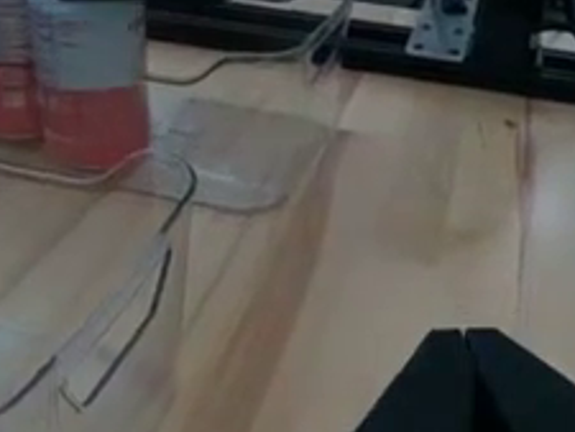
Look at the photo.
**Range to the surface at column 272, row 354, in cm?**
40.4 centimetres.

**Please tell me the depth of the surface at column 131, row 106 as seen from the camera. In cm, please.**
53.0 centimetres.

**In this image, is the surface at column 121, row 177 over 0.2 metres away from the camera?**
Yes.

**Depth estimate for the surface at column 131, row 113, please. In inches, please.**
21.0 inches.

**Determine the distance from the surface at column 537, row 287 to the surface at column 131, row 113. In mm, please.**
271 millimetres.

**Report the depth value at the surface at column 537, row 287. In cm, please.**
45.7 centimetres.

